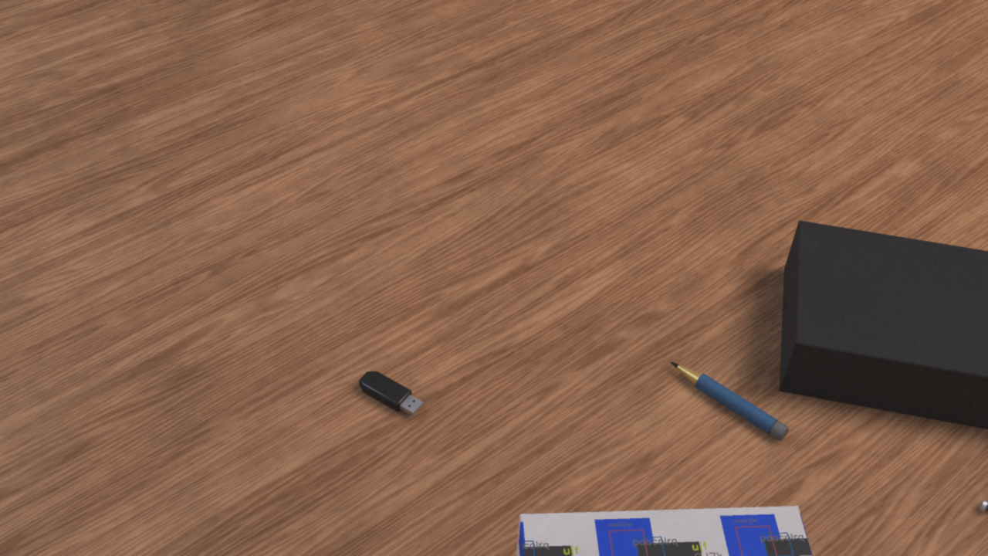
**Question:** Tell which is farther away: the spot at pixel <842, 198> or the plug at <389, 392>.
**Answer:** Probably the spot at pixel <842, 198>.

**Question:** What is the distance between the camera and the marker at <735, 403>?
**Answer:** Around 30.4 inches.

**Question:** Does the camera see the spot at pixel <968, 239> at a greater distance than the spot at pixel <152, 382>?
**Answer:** yes

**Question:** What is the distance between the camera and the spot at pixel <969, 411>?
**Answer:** Somewhere near 30.1 inches.

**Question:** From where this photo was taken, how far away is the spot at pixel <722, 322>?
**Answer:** Approximately 33.1 inches.

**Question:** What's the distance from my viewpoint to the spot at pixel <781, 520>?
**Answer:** Looks like 25.6 inches.

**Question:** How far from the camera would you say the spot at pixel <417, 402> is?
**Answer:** It's roughly 30.2 inches from the lens.

